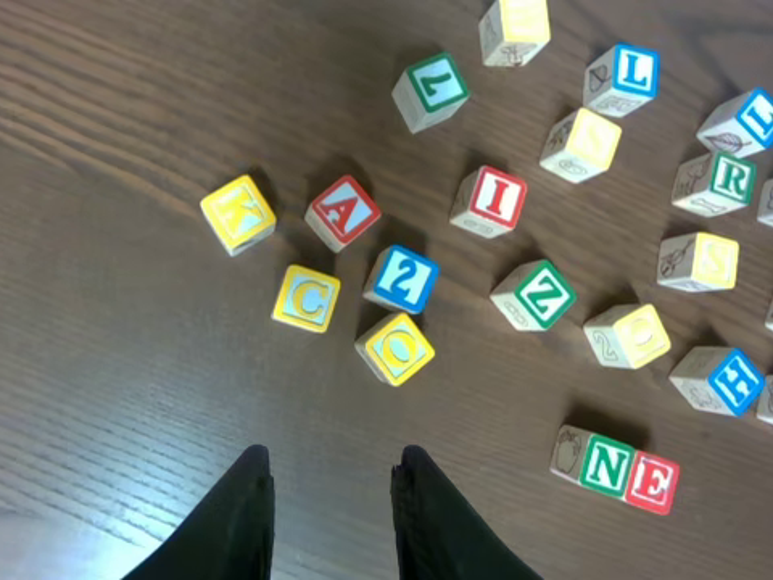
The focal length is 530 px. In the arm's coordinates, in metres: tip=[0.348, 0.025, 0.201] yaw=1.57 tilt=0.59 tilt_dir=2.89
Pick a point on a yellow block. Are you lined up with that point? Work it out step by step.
Yellow block: at (305, 303)
Going straight down, the gripper lands at: (264, 389)
Error right in the image ≈ 0.018 m
Error up in the image ≈ 0.047 m
Image right, in the arm's axes = (cos(yaw), sin(yaw)) = (cos(1.57), sin(1.57)) = (0.001, 1.000)
Image up, in the arm's axes = (-sin(yaw), cos(yaw)) = (-1.000, 0.001)
Move = error right · image right + error up · image up = 0.018 · (0.001, 1.000) + 0.047 · (-1.000, 0.001) = (-0.047, 0.018) m
Goal = tip + move = (0.348, 0.025) + (-0.047, 0.018) = (0.301, 0.043) m
Distance to move = √((-0.047)² + 0.018²) = 0.050 m
Lined up (within 0.02 m)? 0.050 ≥ 0.02, so no
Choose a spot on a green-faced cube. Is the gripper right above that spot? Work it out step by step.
Green-faced cube: at (430, 91)
Going straight down, the gripper lands at: (264, 389)
Error right in the image ≈ 0.087 m
Error up in the image ≈ 0.170 m
Image right, in the arm's axes = (cos(yaw), sin(yaw)) = (cos(1.57), sin(1.57)) = (0.001, 1.000)
Image up, in the arm's axes = (-sin(yaw), cos(yaw)) = (-1.000, 0.001)
Move = error right · image right + error up · image up = 0.087 · (0.001, 1.000) + 0.170 · (-1.000, 0.001) = (-0.170, 0.087) m
Goal = tip + move = (0.348, 0.025) + (-0.170, 0.087) = (0.178, 0.112) m
Distance to move = √((-0.170)² + 0.087²) = 0.191 m
Lined up (within 0.02 m)? 0.191 ≥ 0.02, so no
